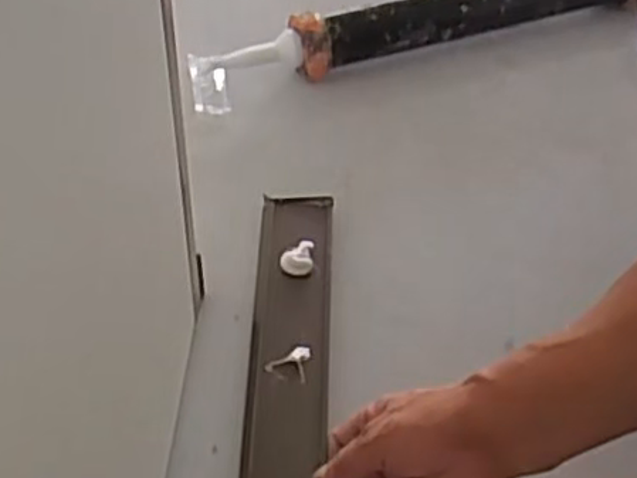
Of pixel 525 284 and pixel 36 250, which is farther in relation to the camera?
pixel 525 284

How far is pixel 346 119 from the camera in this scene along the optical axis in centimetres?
80.8

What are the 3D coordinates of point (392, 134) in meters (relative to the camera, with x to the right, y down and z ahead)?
(0.068, -0.097, 0.804)

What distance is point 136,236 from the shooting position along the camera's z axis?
23.47 inches

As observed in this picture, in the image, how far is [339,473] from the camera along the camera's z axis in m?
0.555

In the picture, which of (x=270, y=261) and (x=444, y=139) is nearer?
(x=270, y=261)

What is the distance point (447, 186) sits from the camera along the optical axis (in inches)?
29.96

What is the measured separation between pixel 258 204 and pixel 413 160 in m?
0.152

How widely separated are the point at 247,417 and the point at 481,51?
480mm

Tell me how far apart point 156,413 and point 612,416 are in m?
0.291

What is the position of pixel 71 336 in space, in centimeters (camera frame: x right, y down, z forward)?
(-16.3, 6.5, 57.7)

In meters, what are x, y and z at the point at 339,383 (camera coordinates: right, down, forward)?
(0.016, 0.107, 0.653)

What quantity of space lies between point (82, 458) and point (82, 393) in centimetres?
4.1

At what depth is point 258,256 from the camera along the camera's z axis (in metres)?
0.703

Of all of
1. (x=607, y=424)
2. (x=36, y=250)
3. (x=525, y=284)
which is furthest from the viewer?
(x=525, y=284)

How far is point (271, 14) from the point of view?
97.5 cm

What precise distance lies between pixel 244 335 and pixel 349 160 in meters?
0.193

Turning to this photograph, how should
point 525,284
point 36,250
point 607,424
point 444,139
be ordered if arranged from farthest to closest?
point 444,139 → point 525,284 → point 36,250 → point 607,424

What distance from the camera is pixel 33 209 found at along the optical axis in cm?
57.1

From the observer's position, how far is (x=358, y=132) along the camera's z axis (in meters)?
0.796

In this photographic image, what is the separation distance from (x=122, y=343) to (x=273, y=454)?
12.4cm

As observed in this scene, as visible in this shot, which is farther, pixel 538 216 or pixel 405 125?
pixel 405 125

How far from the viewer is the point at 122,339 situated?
23.09 inches
